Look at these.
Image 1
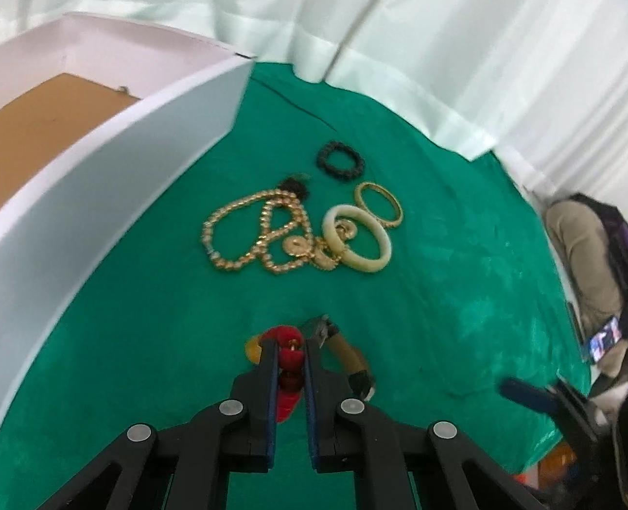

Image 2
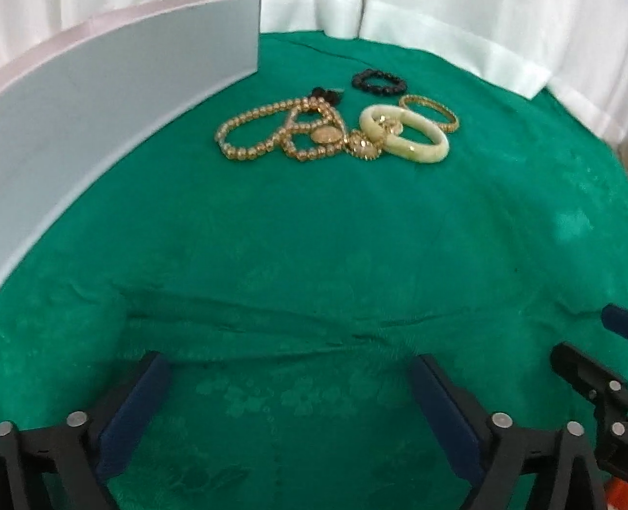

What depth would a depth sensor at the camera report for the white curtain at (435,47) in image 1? Maybe 46.1 centimeters.
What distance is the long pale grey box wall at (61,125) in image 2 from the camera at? The depth is 11.7 centimeters.
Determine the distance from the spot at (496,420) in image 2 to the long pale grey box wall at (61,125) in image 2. ~24.2 centimeters
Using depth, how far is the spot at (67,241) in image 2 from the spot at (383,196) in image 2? I'd say 19.1 centimeters.
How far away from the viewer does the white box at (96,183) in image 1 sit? 13.2 centimeters.
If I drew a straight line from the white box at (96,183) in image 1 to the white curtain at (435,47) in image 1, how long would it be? approx 62.6 centimeters
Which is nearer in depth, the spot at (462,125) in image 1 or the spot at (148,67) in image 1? The spot at (148,67) in image 1 is closest.
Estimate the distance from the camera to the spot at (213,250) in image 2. Depth: 13.7 centimeters.
